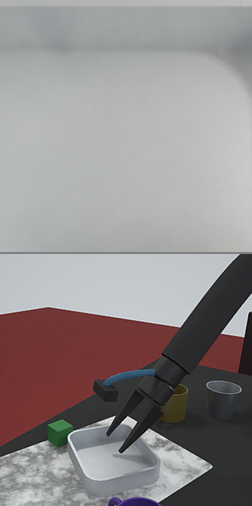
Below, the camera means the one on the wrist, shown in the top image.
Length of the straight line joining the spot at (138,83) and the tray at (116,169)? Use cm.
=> 3.5 centimeters.
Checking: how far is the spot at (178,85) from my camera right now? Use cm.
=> 14.1 centimeters.
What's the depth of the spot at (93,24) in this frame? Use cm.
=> 12.5 centimeters.
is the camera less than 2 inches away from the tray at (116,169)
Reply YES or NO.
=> NO.
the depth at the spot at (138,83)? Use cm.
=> 14.2 centimeters.
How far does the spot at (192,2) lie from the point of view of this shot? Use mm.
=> 112 millimeters.
